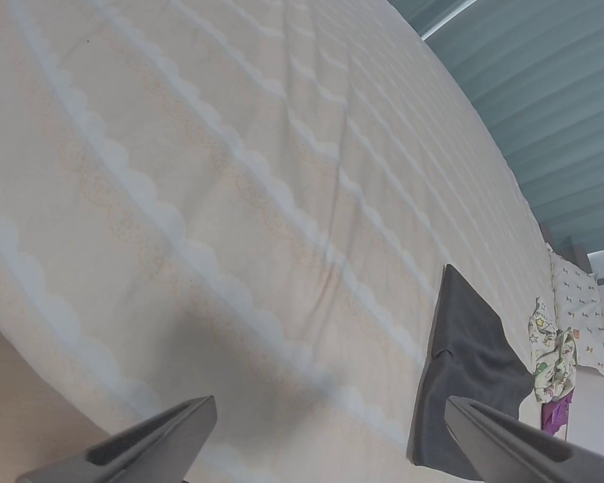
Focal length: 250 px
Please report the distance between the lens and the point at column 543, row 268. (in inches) It's about 32.9 inches away.
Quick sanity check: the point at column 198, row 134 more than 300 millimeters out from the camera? nope
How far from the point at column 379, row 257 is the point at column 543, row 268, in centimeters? roughly 119.9 centimeters
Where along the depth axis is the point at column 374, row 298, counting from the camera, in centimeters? Looks like 20.0 centimeters.
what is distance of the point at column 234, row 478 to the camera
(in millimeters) Roughly 102 millimeters.
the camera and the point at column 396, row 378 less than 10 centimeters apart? nope
